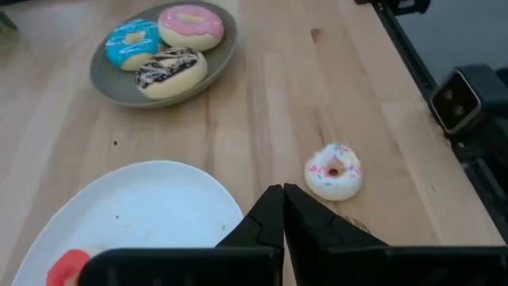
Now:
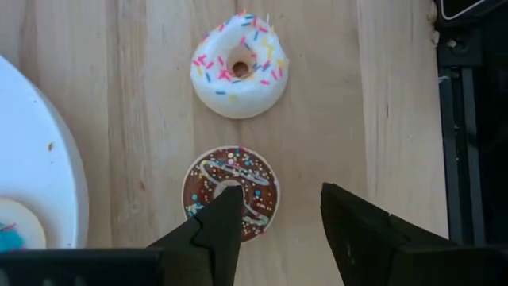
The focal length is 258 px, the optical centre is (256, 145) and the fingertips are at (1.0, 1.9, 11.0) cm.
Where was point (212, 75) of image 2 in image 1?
[321, 175]
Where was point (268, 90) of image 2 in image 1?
[355, 180]
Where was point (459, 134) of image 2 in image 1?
[495, 200]
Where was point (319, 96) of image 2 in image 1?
[385, 184]
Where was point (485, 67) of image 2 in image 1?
[492, 157]
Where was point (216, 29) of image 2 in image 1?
[317, 152]
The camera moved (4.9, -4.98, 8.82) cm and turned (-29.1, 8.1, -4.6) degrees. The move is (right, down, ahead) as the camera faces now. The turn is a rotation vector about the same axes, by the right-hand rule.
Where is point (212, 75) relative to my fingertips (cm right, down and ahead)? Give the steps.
In image 1: (321, 175)
Lens distortion: small
With the camera's turn undone = (321, 175) rotated by (29.1, -8.1, 4.6) degrees = (289, 43)
Parallax in x = 289 − 212 = 77 px
Pixels from centre = 289 − 256 = 33 px
Depth = (focal length × move right − pixels from centre × move ahead) / parallax = (258 × 4.9 − 33 × 8.82) / 77 = (1264.2 − 291.06) / 77 = 973.14 / 77 = 12.6 cm
Right of the camera = (x − centre x) × depth / focal length = (212 − 256) × 12.6 / 258 = -2.1 cm
Down from the camera = (y − centre y) × depth / focal length = (75 − 145) × 12.6 / 258 = -3.4 cm
Offset = (right, down, depth) − fingertips = (-2.1, -3.4, 12.6) − (1.0, 1.9, 11.0) = (-3.1, -5.3, 1.6) cm
Between the fingers? no
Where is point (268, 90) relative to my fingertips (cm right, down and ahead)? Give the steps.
In image 1: (355, 180)
Lens distortion: small
With the camera's turn undone = (355, 180) rotated by (29.1, -8.1, 4.6) degrees = (321, 52)
Parallax in x = 321 − 268 = 53 px
Pixels from centre = 321 − 256 = 65 px
Depth = (focal length × move right − pixels from centre × move ahead) / parallax = (258 × 4.9 − 65 × 8.82) / 53 = (1264.2 − 573.3) / 53 = 690.9 / 53 = 13.0 cm
Right of the camera = (x − centre x) × depth / focal length = (268 − 256) × 13.0 / 258 = 0.6 cm
Down from the camera = (y − centre y) × depth / focal length = (90 − 145) × 13.0 / 258 = -2.8 cm
Offset = (right, down, depth) − fingertips = (0.6, -2.8, 13.0) − (1.0, 1.9, 11.0) = (-0.4, -4.7, 2.0) cm
Between the fingers? no
